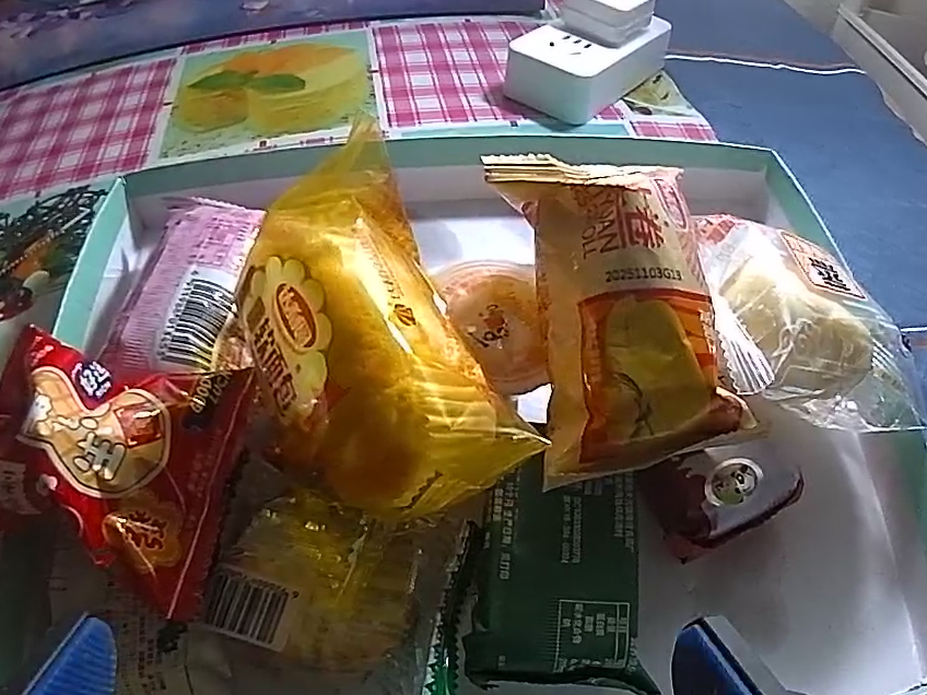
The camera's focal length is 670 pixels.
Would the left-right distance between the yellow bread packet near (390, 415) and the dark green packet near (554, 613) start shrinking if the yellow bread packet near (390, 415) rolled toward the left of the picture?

no

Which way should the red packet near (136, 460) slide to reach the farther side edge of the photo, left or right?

right

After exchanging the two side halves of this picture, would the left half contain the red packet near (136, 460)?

no

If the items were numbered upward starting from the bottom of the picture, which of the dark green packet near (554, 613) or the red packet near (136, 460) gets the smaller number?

the dark green packet

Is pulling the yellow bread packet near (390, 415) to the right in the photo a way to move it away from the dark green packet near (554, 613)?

no

